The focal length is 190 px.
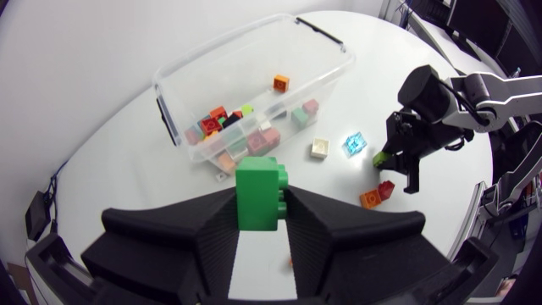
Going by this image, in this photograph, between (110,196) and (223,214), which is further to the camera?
(110,196)

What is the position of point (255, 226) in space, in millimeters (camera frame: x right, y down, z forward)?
(-4, 48, 96)

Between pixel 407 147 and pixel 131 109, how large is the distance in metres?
0.664

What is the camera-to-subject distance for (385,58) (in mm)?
508

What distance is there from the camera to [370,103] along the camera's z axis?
0.419 m

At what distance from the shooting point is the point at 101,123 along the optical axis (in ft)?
1.501

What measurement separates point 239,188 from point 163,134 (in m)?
0.397

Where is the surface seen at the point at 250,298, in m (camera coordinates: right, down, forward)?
(-0.022, 0.279, 0.247)

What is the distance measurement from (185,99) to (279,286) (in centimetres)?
37.6

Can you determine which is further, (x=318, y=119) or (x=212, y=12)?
(x=212, y=12)

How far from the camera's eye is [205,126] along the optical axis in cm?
36.0

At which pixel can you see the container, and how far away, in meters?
[338, 69], 0.235 meters

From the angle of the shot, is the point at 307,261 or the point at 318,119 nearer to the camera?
the point at 307,261

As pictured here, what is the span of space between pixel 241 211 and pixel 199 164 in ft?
0.998

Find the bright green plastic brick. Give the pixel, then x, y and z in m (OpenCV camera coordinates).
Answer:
[258, 180], at (-0.002, 0.021, 0.093)

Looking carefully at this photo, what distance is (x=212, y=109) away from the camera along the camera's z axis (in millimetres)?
391

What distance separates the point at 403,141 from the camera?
23.2 centimetres

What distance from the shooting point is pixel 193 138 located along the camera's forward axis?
0.246m

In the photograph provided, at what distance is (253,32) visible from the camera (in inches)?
12.51
